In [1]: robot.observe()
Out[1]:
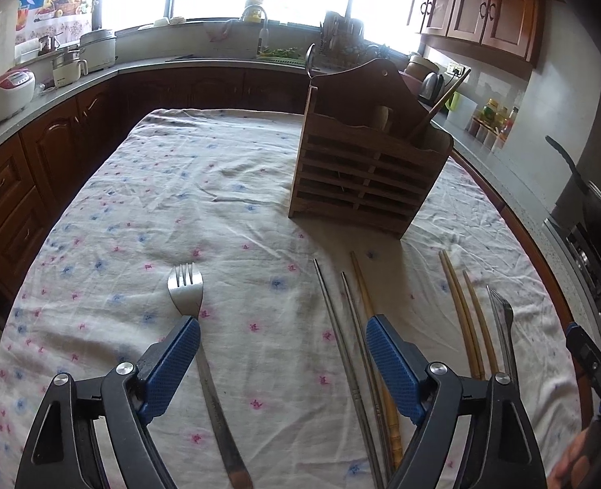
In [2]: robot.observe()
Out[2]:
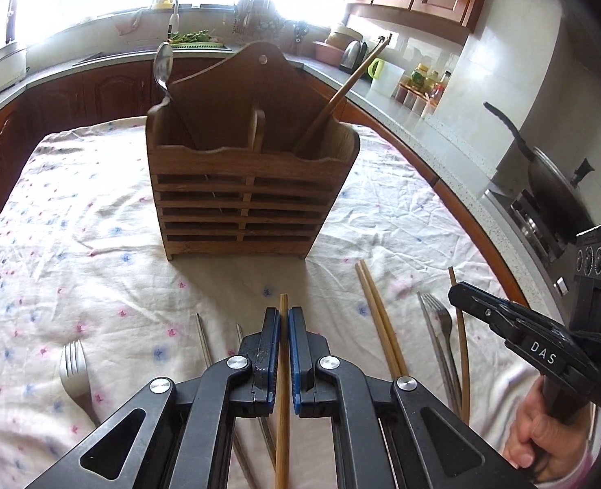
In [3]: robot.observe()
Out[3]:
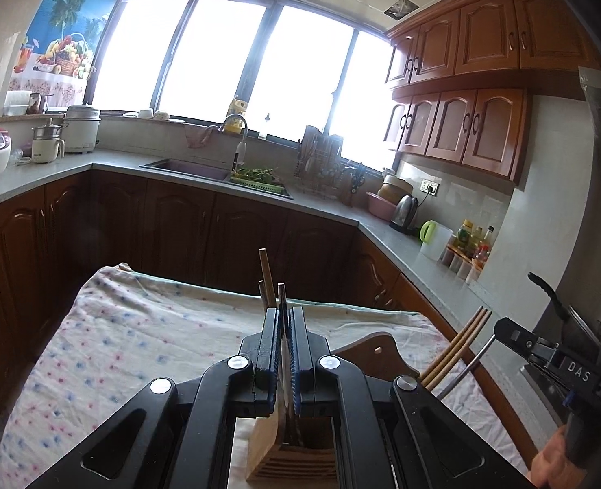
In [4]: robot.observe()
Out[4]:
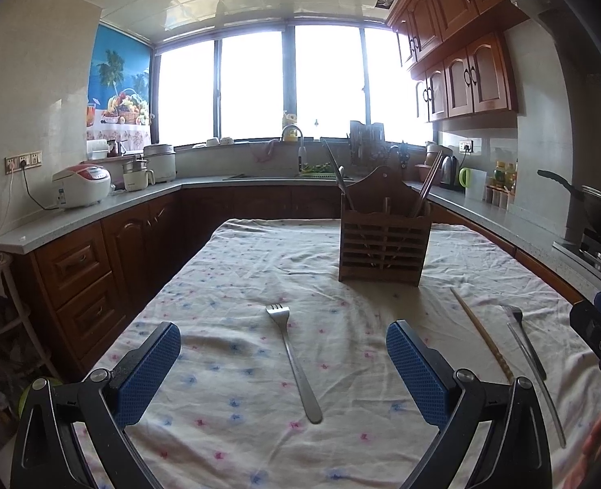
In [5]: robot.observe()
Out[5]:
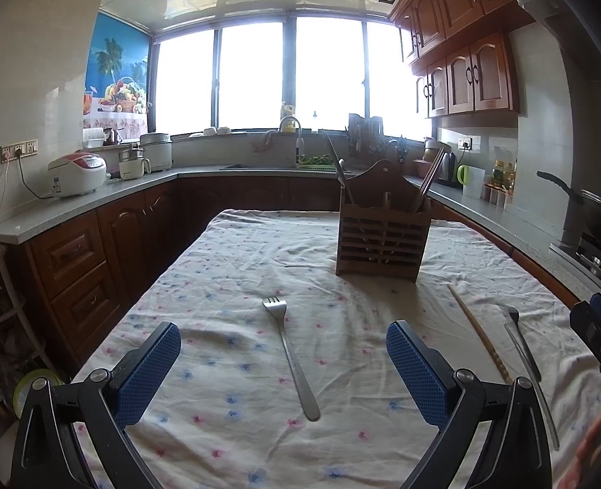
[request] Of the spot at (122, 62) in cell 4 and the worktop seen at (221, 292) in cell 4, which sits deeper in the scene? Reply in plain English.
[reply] From the camera's viewpoint, the farther of the spot at (122, 62) in cell 4 and the worktop seen at (221, 292) in cell 4 is the spot at (122, 62) in cell 4.
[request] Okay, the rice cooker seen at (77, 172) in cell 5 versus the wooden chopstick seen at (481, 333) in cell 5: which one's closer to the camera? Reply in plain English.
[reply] Of the rice cooker seen at (77, 172) in cell 5 and the wooden chopstick seen at (481, 333) in cell 5, the lower depth value goes to the wooden chopstick.
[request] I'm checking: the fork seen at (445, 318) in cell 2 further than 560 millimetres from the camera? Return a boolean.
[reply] False
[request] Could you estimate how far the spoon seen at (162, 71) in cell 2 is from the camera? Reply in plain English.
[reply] By my estimate, the spoon seen at (162, 71) in cell 2 is 133 millimetres from the camera.
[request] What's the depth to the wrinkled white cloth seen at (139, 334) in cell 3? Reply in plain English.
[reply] Seen from the camera, the wrinkled white cloth seen at (139, 334) in cell 3 lies at a depth of 292 millimetres.
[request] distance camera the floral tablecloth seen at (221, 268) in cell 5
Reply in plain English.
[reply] The z-distance from the camera to the floral tablecloth seen at (221, 268) in cell 5 is 398 millimetres.
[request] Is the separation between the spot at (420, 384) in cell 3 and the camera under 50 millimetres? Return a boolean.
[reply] False
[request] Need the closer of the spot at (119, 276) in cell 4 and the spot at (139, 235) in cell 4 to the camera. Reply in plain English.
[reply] Depth-wise, of the spot at (119, 276) in cell 4 and the spot at (139, 235) in cell 4, the nearer is the spot at (119, 276) in cell 4.
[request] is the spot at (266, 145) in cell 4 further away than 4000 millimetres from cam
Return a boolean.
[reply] False
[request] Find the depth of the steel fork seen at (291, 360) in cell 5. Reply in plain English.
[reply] The steel fork seen at (291, 360) in cell 5 appears at a camera distance of 231 millimetres.
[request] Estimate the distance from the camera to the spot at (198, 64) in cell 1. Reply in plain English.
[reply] The z-distance from the camera to the spot at (198, 64) in cell 1 is 902 millimetres.
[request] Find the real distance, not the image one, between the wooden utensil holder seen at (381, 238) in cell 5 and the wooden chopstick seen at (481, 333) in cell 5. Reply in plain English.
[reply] The real-world distance between the wooden utensil holder seen at (381, 238) in cell 5 and the wooden chopstick seen at (481, 333) in cell 5 is approximately 208 millimetres.
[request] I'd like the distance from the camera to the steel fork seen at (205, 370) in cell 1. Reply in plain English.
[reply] The camera depth at the steel fork seen at (205, 370) in cell 1 is 145 millimetres.
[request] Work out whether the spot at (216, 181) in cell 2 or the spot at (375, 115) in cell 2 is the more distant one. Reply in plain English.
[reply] When the spot at (216, 181) in cell 2 and the spot at (375, 115) in cell 2 are compared by camera distance, the farther is the spot at (375, 115) in cell 2.
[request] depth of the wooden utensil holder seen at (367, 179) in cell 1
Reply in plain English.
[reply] The camera is separated from the wooden utensil holder seen at (367, 179) in cell 1 by 236 millimetres.
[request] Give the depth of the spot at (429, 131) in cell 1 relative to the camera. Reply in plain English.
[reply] From where the picture was taken, the spot at (429, 131) in cell 1 is about 233 millimetres away.
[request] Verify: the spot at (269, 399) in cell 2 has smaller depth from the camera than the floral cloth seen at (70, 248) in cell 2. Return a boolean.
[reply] True
